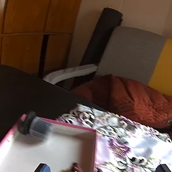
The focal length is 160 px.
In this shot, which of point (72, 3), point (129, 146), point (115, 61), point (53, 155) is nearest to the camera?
point (53, 155)

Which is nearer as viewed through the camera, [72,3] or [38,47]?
[38,47]

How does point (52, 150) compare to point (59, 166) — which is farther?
point (52, 150)

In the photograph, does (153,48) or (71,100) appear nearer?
(71,100)

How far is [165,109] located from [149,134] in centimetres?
30.2

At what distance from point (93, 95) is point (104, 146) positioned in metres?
0.50

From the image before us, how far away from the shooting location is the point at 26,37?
3.514ft

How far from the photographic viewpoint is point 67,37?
4.830 ft

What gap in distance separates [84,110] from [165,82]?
0.64 metres

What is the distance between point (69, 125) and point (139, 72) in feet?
2.38

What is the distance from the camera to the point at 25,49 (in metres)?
1.11

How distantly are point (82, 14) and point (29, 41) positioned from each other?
61.8 centimetres

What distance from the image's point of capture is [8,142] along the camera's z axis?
28.5 centimetres

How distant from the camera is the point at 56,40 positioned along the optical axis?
1.35m

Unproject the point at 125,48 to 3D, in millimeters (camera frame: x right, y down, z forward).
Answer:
(256, -260, 1016)

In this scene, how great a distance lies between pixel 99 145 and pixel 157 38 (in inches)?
33.95

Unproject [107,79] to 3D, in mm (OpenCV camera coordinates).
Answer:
(123, -38, 905)

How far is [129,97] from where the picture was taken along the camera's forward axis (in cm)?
71.4

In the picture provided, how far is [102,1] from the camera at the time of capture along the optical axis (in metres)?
1.31

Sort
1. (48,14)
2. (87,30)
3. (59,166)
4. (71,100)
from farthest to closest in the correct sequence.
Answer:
(87,30) > (48,14) > (71,100) > (59,166)

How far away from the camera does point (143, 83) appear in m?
0.93

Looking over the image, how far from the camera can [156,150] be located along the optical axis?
35.8 cm

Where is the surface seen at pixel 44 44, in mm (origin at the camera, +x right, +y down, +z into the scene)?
(-354, -358, 1252)
